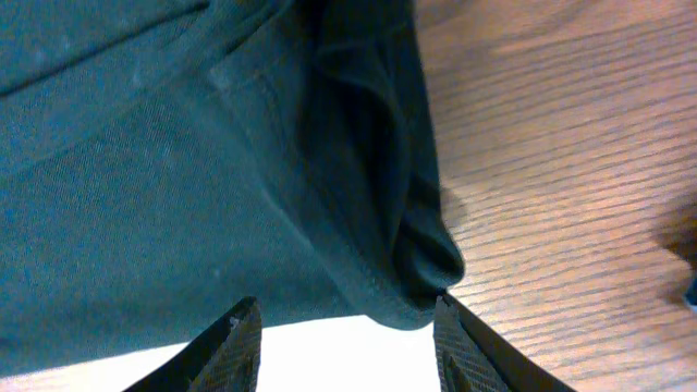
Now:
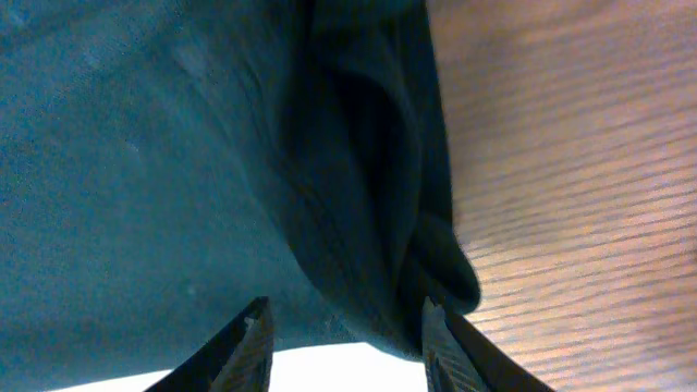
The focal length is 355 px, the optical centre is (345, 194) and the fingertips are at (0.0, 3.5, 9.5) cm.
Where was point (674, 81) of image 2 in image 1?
[629, 85]
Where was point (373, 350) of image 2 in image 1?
[373, 323]
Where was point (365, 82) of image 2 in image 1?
[363, 91]
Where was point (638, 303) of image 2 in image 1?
[604, 276]
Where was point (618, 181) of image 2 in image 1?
[582, 171]
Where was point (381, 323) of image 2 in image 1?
[383, 298]
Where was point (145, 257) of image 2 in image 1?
[177, 245]
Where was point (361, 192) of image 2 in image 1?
[361, 185]
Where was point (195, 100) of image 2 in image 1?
[220, 110]
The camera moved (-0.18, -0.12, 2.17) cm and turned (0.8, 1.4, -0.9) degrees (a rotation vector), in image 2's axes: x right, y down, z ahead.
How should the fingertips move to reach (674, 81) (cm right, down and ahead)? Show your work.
In image 1: (629, 85)
Lens distortion: small
With the camera's turn undone = (629, 85) rotated by (-0.8, -1.4, 0.9) degrees = (616, 97)
Parallax in x = 616 - 674 = -58 px
Pixels from centre = 616 - 345 = 271 px
Depth = (focal length * move right - pixels from centre * move ahead) / parallax = (355 * (-0.18) - 271 * 2.17) / (-58) = (-63.9 - 588.07) / (-58) = -651.97 / (-58) = 11.2 cm
Right of the camera = (x - centre x) * depth / focal length = (674 - 345) * 11.2 / 355 = 10.4 cm
Down from the camera = (y - centre y) * depth / focal length = (81 - 194) * 11.2 / 355 = -3.6 cm
From the fingertips = (right, down, depth) - fingertips = (10.4, -3.6, 11.2) - (0.0, 3.5, 9.5) = (10.4, -7.1, 1.7) cm
Is that point where the fingertips would close? no
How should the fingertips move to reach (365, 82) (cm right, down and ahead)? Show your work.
In image 1: (363, 91)
Lens distortion: small
With the camera's turn undone = (363, 91) rotated by (-0.8, -1.4, 0.9) degrees = (356, 97)
Parallax in y = 97 - 82 = 15 px
Pixels from centre = 97 - 194 = -97 px
Depth = (focal length * move down - pixels from centre * move ahead) / parallax = (355 * (-0.12) - (-97) * 2.17) / 15 = (-42.6 - (-210.49)) / 15 = 167.89 / 15 = 11.2 cm
Right of the camera = (x - centre x) * depth / focal length = (365 - 345) * 11.2 / 355 = 0.6 cm
Down from the camera = (y - centre y) * depth / focal length = (82 - 194) * 11.2 / 355 = -3.5 cm
From the fingertips = (right, down, depth) - fingertips = (0.6, -3.5, 11.2) - (0.0, 3.5, 9.5) = (0.6, -7.0, 1.7) cm
Is that point where the fingertips would close? no
